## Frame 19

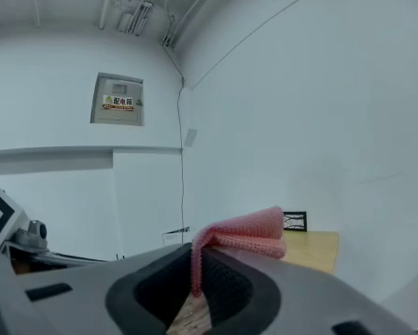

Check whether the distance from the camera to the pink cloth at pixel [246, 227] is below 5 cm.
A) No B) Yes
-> A
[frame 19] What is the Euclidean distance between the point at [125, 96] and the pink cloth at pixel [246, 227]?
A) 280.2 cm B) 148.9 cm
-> B
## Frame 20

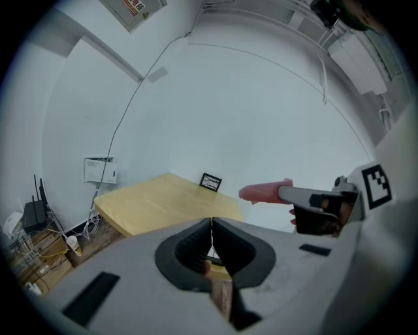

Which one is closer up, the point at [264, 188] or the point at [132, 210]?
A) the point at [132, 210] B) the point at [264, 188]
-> B
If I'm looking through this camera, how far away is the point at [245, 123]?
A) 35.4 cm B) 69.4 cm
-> B
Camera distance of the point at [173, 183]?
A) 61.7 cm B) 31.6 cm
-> A
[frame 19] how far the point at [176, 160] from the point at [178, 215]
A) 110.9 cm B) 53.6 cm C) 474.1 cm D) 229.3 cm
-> B
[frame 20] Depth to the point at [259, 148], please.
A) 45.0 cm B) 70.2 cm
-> B
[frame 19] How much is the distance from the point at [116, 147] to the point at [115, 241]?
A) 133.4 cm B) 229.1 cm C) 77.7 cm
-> C
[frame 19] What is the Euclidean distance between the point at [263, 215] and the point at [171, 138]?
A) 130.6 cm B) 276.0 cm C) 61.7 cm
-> A
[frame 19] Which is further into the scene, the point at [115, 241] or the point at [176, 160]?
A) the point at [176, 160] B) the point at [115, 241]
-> A
